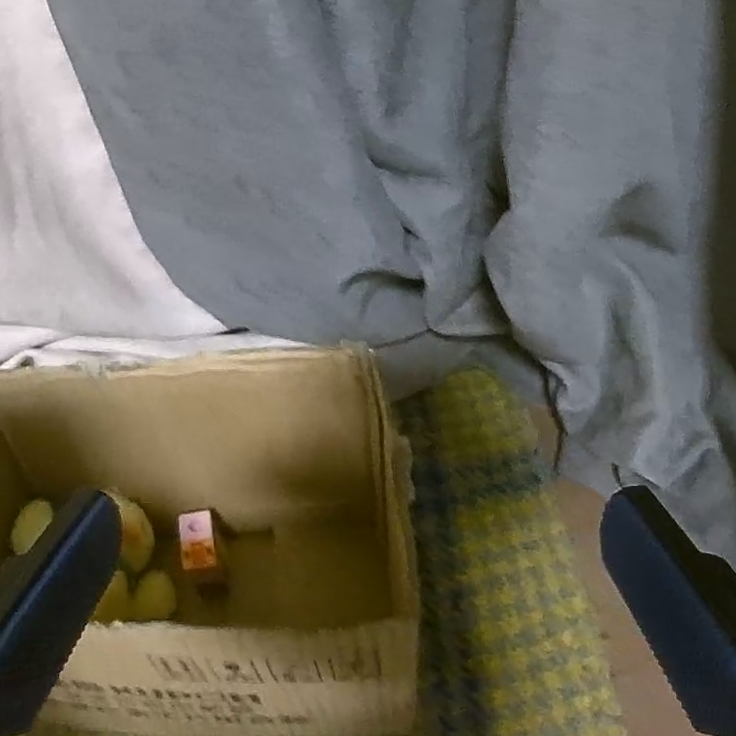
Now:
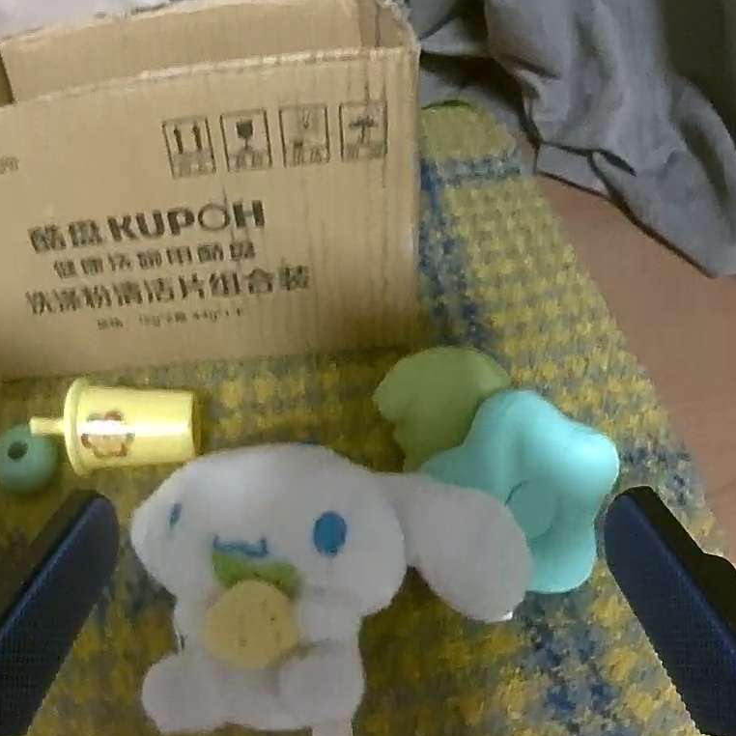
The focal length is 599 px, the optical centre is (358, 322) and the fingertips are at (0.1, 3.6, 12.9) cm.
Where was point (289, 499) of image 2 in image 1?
out of view
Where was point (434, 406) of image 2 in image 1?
out of view
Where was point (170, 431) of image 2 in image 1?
out of view
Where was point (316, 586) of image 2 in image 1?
out of view
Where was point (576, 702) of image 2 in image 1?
out of view
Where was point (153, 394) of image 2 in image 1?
out of view
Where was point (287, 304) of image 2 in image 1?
[289, 727]
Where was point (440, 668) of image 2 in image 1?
out of view
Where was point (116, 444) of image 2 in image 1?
out of view
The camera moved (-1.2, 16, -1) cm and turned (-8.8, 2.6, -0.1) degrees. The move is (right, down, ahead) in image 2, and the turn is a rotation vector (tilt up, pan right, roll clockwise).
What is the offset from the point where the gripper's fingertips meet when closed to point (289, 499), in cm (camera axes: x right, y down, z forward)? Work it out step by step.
Same point in image 1: out of view, so can't triangulate
Depth by eye ~ 16.2 cm
Right of the camera ~ -1.9 cm
Down from the camera ~ 5.0 cm
From the fingertips = (right, down, depth) - fingertips = (-1.9, 5.0, 16.2) - (0.1, 3.6, 12.9) = (-2.0, 1.4, 3.3) cm
Between the fingers? no
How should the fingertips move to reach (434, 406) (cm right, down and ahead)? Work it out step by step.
Same point in image 1: out of view, so can't triangulate
Depth by eye ~ 22.2 cm
Right of the camera = (x - centre x) * depth / focal length = (434 - 358) * 22.2 / 599 = 2.8 cm
Down from the camera = (y - centre y) * depth / focal length = (406 - 322) * 22.2 / 599 = 3.1 cm
From the fingertips = (right, down, depth) - fingertips = (2.8, 3.1, 22.2) - (0.1, 3.6, 12.9) = (2.7, -0.5, 9.3) cm
Between the fingers? no
